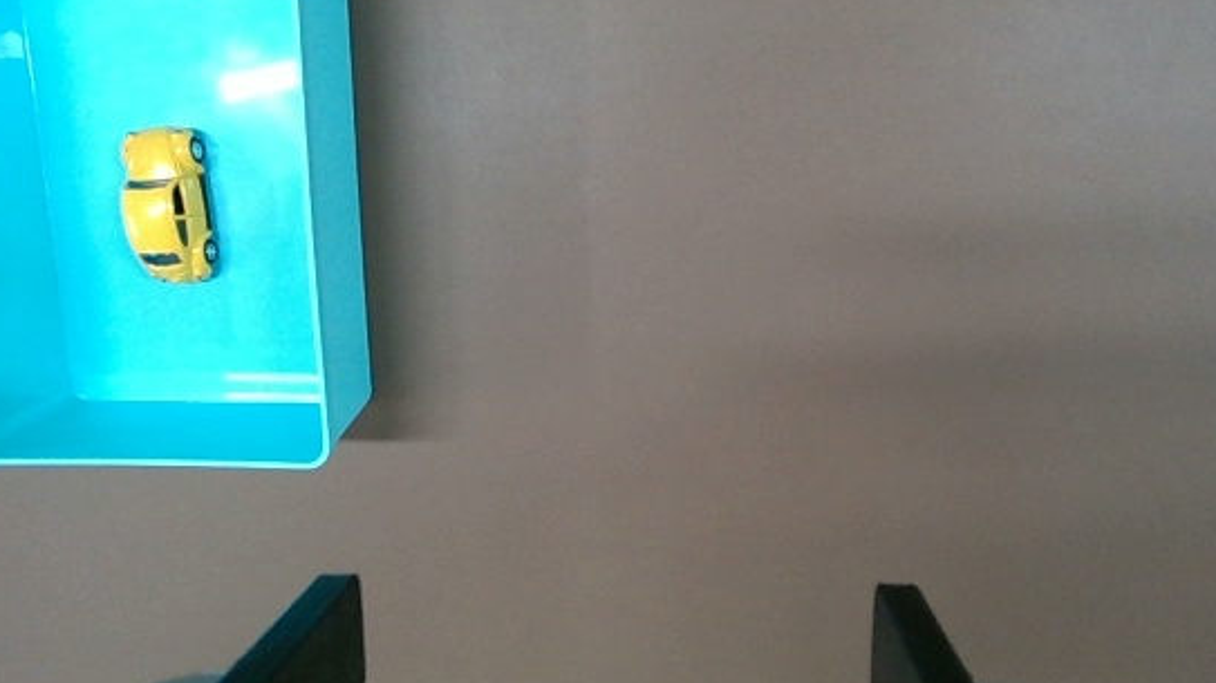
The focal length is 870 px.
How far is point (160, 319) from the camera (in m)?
0.620
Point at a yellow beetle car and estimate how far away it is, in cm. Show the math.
Position in the image: (166, 195)
Edge pixels: (156, 128), (176, 281)
Size in the image = √((176 − 156)² + (281 − 128)²) = 154 px
Actual size ≈ 10.2 cm
Distance from the camera = focal length × actual size ÷ size in the image = 870 × 10.2 ÷ 154 = 57.6 cm
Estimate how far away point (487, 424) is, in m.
0.628
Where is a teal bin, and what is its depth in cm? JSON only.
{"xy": [101, 27], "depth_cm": 58.3}
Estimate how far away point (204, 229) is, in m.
0.591
